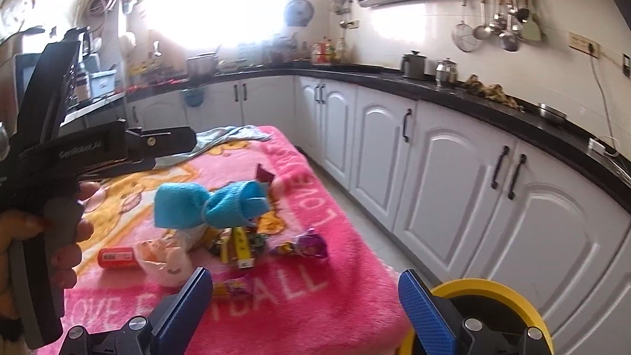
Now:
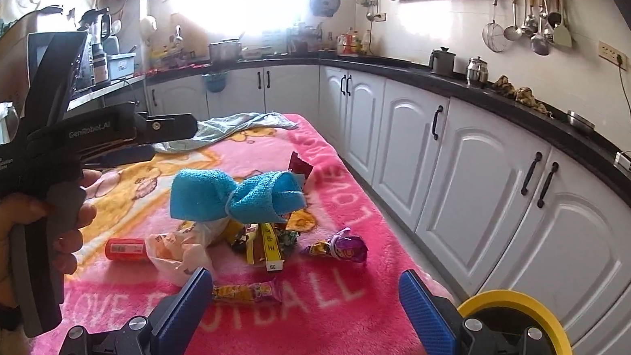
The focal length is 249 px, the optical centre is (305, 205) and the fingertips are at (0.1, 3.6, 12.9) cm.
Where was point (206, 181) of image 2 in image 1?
[184, 193]
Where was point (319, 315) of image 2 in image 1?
[287, 306]
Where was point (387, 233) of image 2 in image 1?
[349, 231]
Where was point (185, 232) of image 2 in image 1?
[168, 239]
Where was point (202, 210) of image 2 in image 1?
[183, 219]
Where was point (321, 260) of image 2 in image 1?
[289, 257]
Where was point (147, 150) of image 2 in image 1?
[142, 165]
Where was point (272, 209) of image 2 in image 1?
[241, 214]
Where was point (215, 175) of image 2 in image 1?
[191, 188]
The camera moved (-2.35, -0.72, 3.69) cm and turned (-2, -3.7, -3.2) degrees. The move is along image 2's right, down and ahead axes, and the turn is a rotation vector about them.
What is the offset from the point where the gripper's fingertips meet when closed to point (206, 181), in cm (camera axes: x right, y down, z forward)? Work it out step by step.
In image 1: (184, 193)
Lens distortion: small
Without the rotation = (184, 193) rotated by (2, 3.7, 3.2) degrees = (204, 179)
Shift in x = 204 - 206 = -2 px, too small to triangulate
Estimated depth ≈ 26.5 cm
Right of the camera ≈ -11.2 cm
Down from the camera ≈ -2.7 cm
Offset = (right, down, depth) - fingertips = (-11.2, -2.7, 26.5) - (0.1, 3.6, 12.9) = (-11.3, -6.3, 13.6) cm
Between the fingers? no
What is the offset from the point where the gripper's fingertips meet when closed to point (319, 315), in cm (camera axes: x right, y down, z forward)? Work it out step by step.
In image 1: (287, 306)
Lens distortion: too large to triangulate
Estimated depth ≈ 22.9 cm
Right of the camera ≈ 1.4 cm
Down from the camera ≈ 10.9 cm
Offset = (right, down, depth) - fingertips = (1.4, 10.9, 22.9) - (0.1, 3.6, 12.9) = (1.3, 7.3, 10.0) cm
Between the fingers? no
